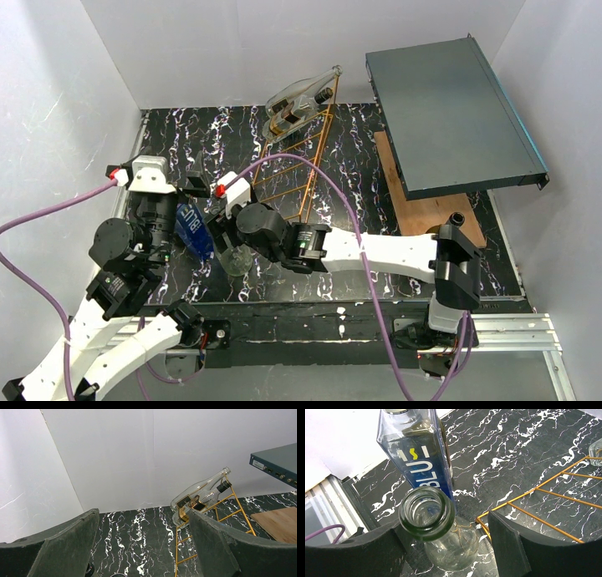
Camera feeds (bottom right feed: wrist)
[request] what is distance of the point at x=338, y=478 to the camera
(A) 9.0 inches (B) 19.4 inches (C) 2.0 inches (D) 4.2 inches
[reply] (B)
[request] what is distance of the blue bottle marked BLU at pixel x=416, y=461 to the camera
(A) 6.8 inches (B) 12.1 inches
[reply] (A)
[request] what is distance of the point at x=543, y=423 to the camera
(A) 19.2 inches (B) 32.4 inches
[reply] (A)
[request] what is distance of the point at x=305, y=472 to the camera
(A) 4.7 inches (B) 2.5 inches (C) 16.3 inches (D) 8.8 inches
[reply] (C)
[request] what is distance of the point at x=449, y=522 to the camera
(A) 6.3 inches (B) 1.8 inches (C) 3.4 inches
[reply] (C)
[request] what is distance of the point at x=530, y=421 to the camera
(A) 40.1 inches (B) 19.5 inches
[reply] (B)
